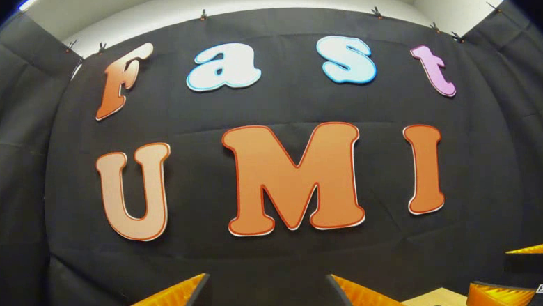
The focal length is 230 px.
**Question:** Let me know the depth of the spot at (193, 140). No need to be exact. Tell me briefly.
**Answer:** The camera is separated from the spot at (193, 140) by 0.63 m.

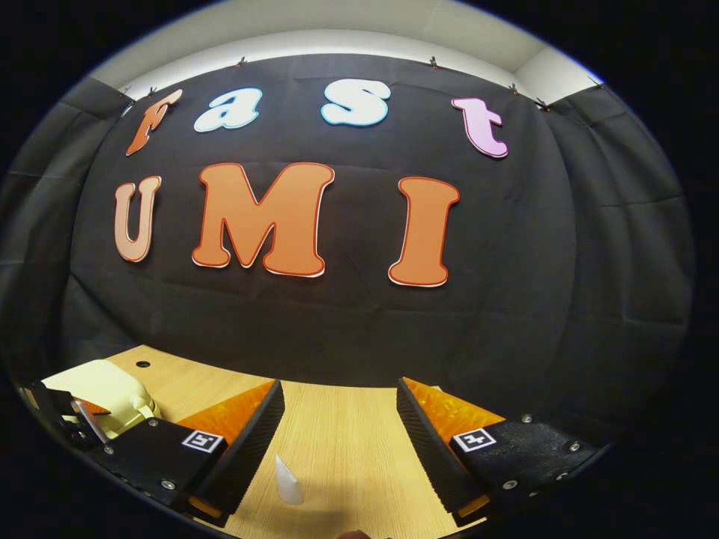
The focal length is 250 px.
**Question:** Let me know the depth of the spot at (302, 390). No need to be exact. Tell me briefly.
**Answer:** The camera is separated from the spot at (302, 390) by 0.60 m.

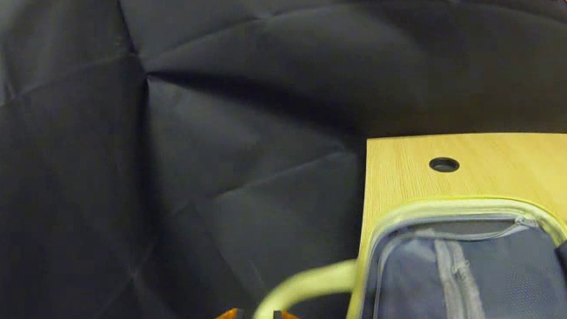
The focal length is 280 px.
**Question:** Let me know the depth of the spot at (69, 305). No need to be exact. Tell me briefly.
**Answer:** The camera is separated from the spot at (69, 305) by 0.27 m.

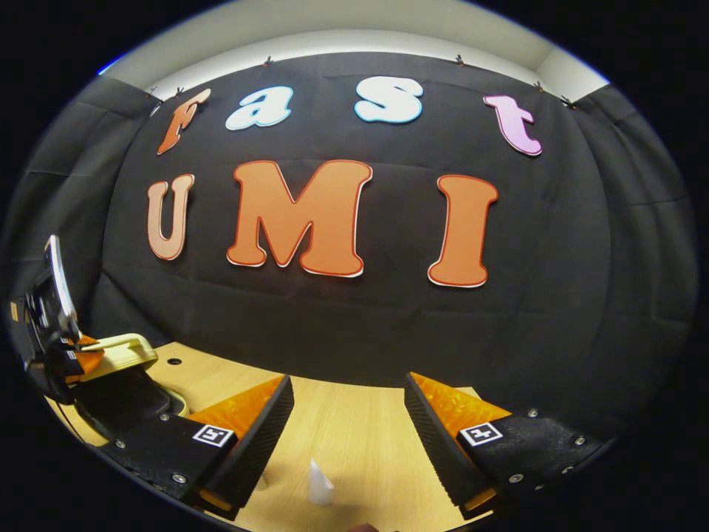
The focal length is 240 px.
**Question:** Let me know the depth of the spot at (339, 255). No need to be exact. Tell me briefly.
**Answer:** The camera is separated from the spot at (339, 255) by 0.54 m.

